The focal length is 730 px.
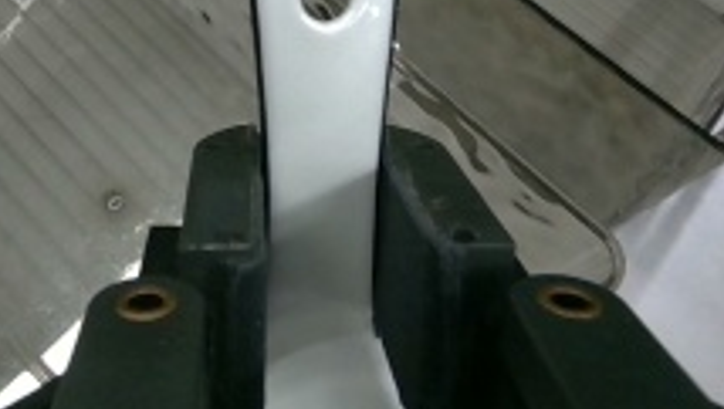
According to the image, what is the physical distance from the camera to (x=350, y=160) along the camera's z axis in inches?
3.30

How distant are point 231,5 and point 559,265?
0.475 ft

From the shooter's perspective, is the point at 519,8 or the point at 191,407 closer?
the point at 191,407

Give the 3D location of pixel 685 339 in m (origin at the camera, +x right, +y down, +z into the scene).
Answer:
(0.118, 0.049, 0.300)

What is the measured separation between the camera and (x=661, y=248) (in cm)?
31.4

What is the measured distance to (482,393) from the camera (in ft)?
0.257

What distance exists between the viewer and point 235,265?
0.071m

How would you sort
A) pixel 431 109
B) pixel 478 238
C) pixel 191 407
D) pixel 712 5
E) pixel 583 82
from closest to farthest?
1. pixel 191 407
2. pixel 478 238
3. pixel 431 109
4. pixel 583 82
5. pixel 712 5

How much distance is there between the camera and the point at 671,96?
34.7 cm

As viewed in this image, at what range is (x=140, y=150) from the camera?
0.869 ft

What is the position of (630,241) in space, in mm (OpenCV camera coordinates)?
(104, 14, 311)

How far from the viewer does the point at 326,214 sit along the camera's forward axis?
0.280ft

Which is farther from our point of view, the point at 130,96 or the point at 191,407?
the point at 130,96

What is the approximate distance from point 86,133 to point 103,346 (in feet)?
0.724

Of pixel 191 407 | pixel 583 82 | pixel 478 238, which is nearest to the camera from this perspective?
pixel 191 407

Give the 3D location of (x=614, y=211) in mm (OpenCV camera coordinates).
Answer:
(94, 2, 297)

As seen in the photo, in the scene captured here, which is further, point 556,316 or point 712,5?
point 712,5

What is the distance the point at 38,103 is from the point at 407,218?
0.223 meters

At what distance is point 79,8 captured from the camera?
281 mm

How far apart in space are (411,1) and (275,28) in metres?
0.207

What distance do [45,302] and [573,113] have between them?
19.2 cm

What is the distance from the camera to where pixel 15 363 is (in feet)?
0.740
